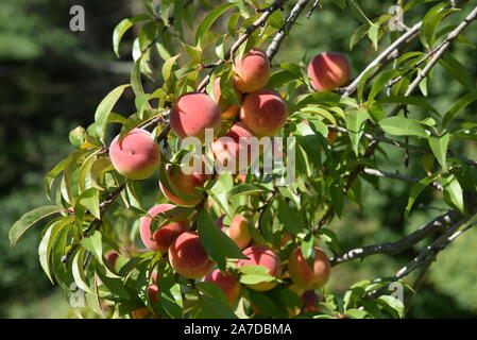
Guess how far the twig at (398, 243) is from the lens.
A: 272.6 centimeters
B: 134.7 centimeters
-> B
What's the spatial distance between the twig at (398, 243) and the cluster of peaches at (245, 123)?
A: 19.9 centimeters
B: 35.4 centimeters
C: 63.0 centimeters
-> B
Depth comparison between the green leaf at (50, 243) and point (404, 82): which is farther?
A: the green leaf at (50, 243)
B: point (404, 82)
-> B
